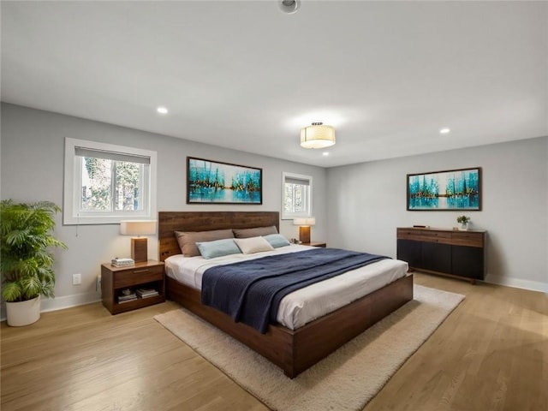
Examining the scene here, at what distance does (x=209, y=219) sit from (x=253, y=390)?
10.2 feet

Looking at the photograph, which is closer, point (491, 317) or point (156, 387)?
point (156, 387)

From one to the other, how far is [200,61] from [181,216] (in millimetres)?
2699

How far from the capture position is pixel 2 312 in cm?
287

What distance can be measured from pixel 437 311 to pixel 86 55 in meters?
4.44

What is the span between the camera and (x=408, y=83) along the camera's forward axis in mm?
2410

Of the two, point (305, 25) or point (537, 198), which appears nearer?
point (305, 25)

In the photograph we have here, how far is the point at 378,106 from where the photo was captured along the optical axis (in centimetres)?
294

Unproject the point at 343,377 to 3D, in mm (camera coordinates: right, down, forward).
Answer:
(533, 1311, 1996)

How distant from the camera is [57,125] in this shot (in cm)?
321

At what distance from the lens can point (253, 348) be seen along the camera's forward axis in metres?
2.30

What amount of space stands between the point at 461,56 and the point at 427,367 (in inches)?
97.1

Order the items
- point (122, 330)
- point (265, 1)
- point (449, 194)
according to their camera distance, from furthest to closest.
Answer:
point (449, 194) > point (122, 330) > point (265, 1)

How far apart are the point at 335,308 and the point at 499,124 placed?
11.2 feet

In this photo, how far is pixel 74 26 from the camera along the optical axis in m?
1.70

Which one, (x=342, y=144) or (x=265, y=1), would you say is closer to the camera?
(x=265, y=1)

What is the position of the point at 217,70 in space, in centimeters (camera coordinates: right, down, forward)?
(-48, -114, 222)

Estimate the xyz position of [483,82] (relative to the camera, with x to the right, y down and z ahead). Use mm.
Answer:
(1907, -1119, 2381)

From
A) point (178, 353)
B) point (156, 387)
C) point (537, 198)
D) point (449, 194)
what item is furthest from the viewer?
point (449, 194)

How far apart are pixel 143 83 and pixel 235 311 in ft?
7.51

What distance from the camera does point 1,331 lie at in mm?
2639

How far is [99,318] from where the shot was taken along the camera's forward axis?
118 inches

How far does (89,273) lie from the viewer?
3420 mm
